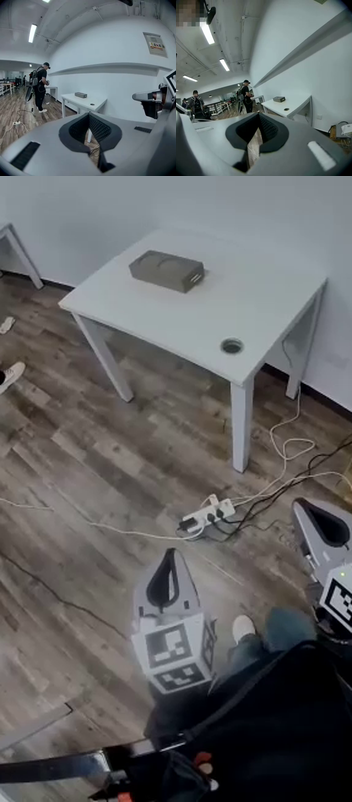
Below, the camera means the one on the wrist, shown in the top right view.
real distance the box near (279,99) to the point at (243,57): 10.4 ft
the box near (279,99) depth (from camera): 3.0 ft
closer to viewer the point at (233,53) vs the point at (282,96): the point at (282,96)
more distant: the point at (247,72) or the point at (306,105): the point at (247,72)
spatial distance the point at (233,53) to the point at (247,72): 7.8 ft
